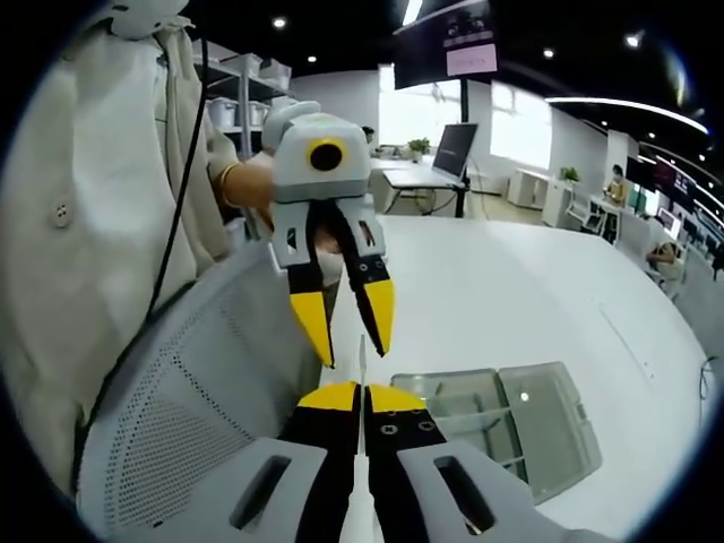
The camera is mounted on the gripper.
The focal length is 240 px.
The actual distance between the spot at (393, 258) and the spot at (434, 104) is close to 4603 millimetres.
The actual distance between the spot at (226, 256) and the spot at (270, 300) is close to 76 millimetres.
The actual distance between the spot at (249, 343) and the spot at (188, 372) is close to 90 millimetres.
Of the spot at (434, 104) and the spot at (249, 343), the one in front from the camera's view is the spot at (249, 343).
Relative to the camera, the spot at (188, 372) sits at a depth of 153 millimetres.
